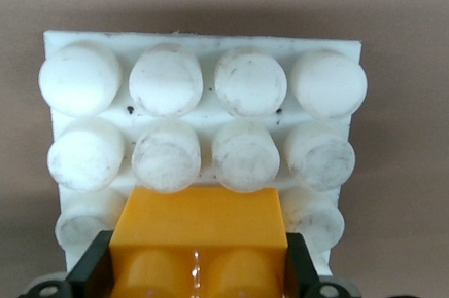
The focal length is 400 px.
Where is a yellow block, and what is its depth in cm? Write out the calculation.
Location: (194, 249)
Endpoints: (114, 263), (284, 265)
Apparent size = √((284 − 114)² + (265 − 263)²) = 170 px
Real size ≈ 5.8 cm
Distance from the camera = focal length × real size / apparent size = 400 × 5.8 / 170 = 13.6 cm
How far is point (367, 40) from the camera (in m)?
0.177
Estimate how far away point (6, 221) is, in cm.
18.8
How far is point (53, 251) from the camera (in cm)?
19.6
